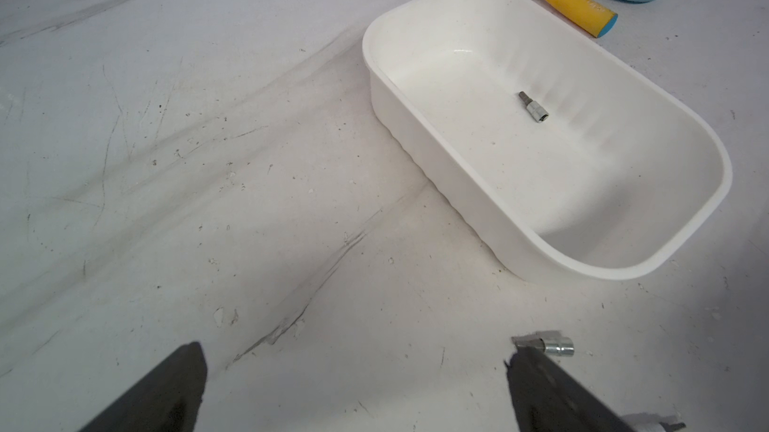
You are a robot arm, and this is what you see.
To push the plain white plastic storage box at 583,192 off the farther of the photo's left and right edges, which side of it do I poke, left or right? right
Panning which way, left or right, would be sensible if you want the yellow handle centred in the shot? right
